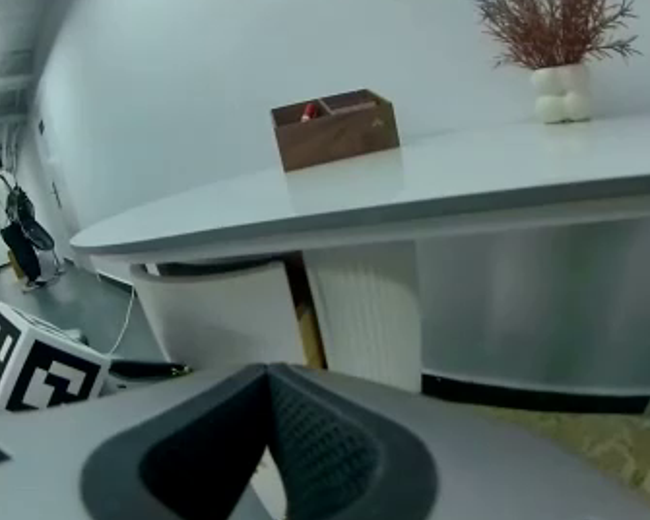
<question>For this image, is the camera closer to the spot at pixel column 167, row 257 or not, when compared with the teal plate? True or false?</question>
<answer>I'd need a view that shows the teal plate, and this one doesn't.</answer>
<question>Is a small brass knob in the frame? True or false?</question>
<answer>false</answer>
<question>Can you tell me whether the spot at pixel column 381, row 270 or the spot at pixel column 433, row 140 is closer to the camera?</question>
<answer>the spot at pixel column 381, row 270</answer>
<question>wooden box visible? True or false?</question>
<answer>true</answer>
